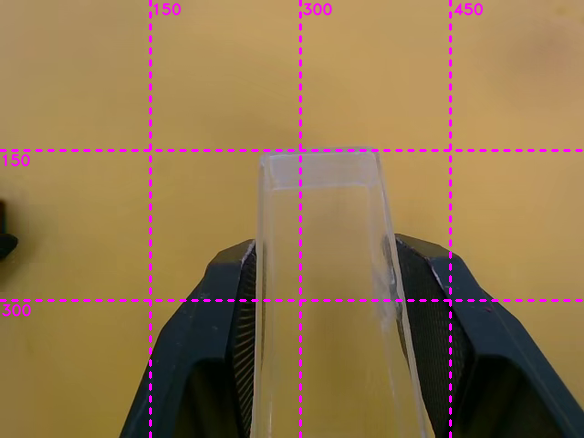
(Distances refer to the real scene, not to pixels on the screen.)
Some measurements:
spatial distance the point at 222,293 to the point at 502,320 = 5.0 centimetres
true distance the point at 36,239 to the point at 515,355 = 15.2 centimetres
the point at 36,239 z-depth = 13.2 centimetres
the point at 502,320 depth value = 6.1 centimetres
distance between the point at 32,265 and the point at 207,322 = 10.1 centimetres
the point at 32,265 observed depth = 12.6 centimetres
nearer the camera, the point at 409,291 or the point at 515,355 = The point at 515,355
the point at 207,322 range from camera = 6.3 centimetres
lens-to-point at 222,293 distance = 6.8 centimetres
